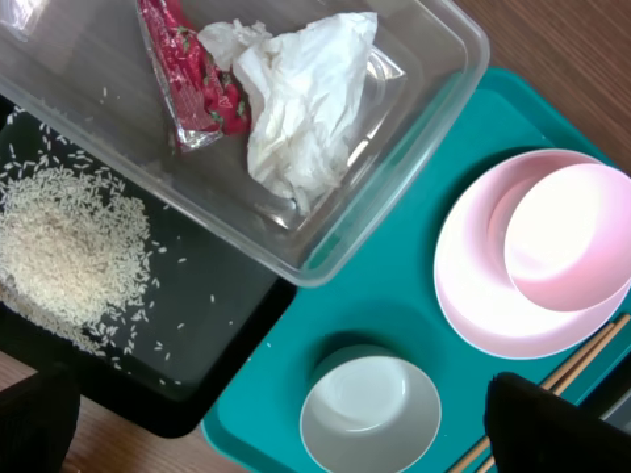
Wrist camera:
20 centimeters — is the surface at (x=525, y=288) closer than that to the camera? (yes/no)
no

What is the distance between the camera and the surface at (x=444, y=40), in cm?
That's 26.3 centimeters.

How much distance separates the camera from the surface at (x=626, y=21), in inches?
14.5 inches from the camera.

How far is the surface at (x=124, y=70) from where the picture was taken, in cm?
I'd say 31.5 centimeters.

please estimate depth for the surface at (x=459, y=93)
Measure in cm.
About 26.0 centimeters.

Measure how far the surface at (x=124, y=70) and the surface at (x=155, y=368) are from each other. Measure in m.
Around 0.254 meters.

